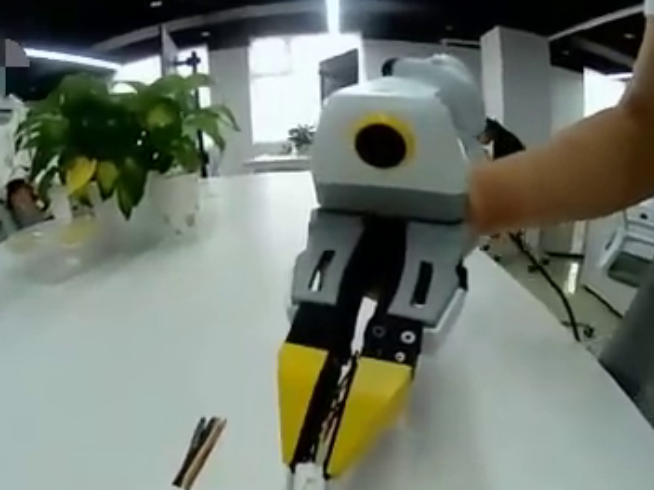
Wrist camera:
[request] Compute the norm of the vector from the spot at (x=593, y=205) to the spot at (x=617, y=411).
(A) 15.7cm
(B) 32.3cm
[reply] (A) 15.7cm
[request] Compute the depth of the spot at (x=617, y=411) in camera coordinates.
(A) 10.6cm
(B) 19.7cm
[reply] (B) 19.7cm
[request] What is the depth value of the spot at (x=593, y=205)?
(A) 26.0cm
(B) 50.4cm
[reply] (A) 26.0cm
